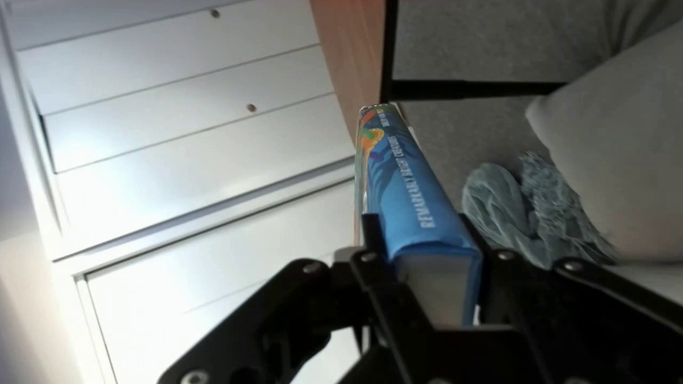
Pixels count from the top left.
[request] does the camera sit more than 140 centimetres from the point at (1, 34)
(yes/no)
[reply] Yes
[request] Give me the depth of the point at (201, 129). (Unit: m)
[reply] 2.269 metres
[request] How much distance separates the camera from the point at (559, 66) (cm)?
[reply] 79.1 centimetres
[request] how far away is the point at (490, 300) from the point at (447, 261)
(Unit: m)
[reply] 0.018 metres
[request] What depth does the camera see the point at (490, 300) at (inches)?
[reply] 4.8 inches
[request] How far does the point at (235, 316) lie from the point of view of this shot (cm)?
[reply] 9.8 centimetres
